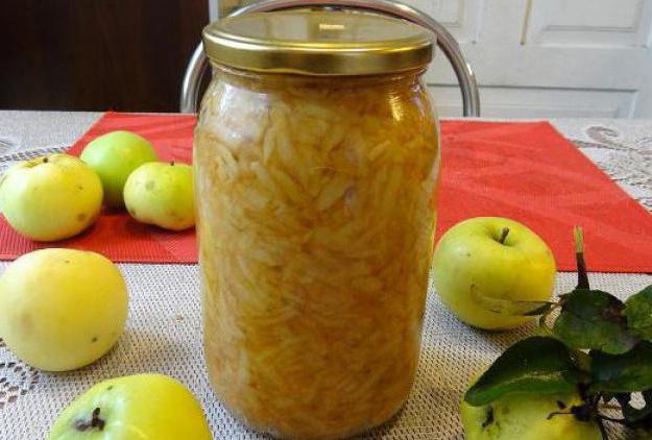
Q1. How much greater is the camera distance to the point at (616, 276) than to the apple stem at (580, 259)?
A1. Roughly 14.3 cm.

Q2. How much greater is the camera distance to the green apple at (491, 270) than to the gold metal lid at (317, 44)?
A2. Roughly 11.8 cm.

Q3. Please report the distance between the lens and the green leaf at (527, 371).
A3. Its depth is about 34.4 cm.

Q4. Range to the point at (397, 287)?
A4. 35.2 cm.

